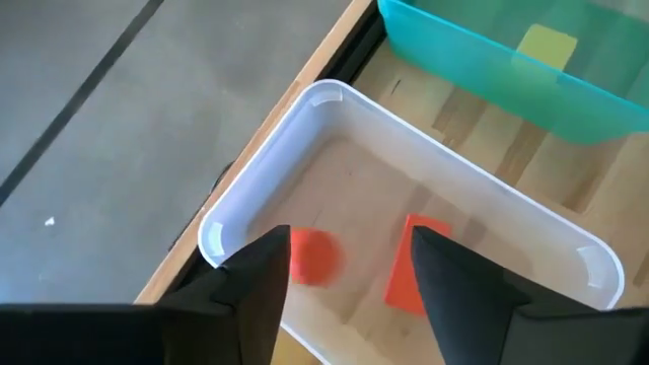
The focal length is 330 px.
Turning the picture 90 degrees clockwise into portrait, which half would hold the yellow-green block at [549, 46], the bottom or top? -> bottom
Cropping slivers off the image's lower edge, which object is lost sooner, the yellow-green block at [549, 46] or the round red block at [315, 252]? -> the round red block
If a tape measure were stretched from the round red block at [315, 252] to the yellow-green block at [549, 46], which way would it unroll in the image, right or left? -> right
